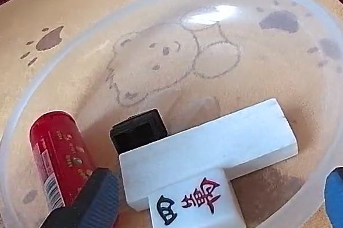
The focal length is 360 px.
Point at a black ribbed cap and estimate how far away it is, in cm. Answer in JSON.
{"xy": [137, 127], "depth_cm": 18.8}
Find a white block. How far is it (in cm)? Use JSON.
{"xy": [222, 144], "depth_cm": 17.6}
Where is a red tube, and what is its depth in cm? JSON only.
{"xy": [56, 154], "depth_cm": 18.4}
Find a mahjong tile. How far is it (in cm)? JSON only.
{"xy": [196, 211], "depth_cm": 14.8}
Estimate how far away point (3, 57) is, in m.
0.371
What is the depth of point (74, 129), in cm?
20.9
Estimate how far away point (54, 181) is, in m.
0.170
